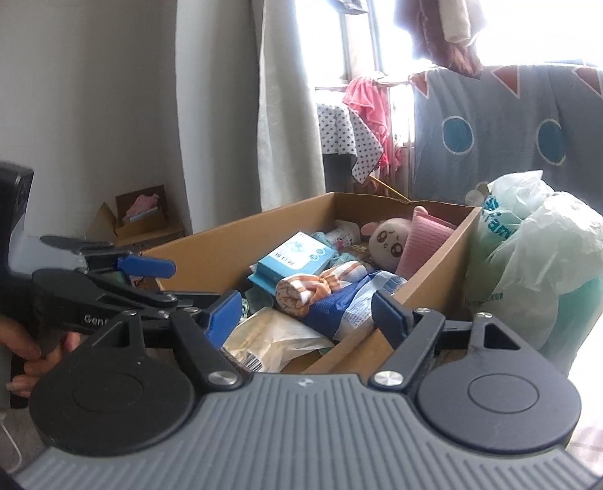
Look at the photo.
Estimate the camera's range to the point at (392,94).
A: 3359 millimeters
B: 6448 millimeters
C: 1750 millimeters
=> C
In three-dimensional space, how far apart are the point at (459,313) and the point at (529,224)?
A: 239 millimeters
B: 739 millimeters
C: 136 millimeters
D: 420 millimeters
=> C
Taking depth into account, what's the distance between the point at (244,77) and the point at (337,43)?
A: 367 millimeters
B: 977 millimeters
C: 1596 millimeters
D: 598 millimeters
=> C
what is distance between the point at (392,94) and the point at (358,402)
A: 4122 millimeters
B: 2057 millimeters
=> B
